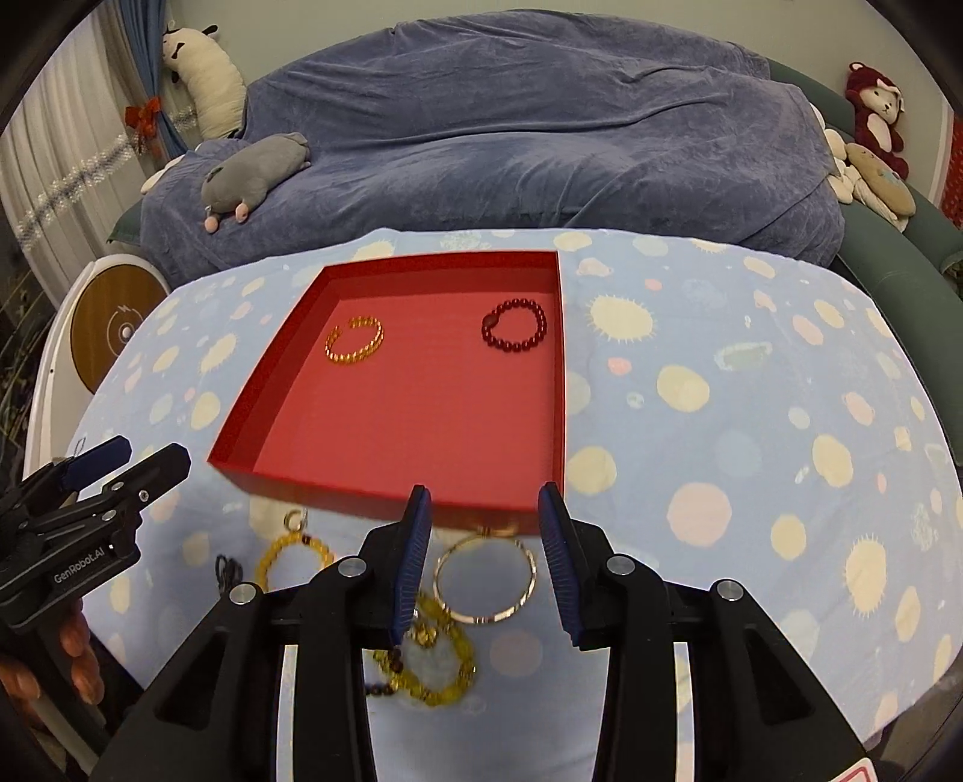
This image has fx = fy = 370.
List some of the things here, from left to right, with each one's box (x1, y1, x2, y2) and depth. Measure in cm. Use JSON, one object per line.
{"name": "gray plush toy", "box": [201, 132, 311, 233], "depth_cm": 78.4}
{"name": "red box", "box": [209, 251, 565, 534], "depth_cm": 26.8}
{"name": "gold bangle", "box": [254, 510, 335, 593], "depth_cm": 23.5}
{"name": "gold bangle", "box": [325, 316, 384, 364], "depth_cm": 32.3}
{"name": "gold bangle", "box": [373, 593, 476, 707], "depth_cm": 19.1}
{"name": "dark red bead bracelet", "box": [482, 298, 547, 353], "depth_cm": 32.9}

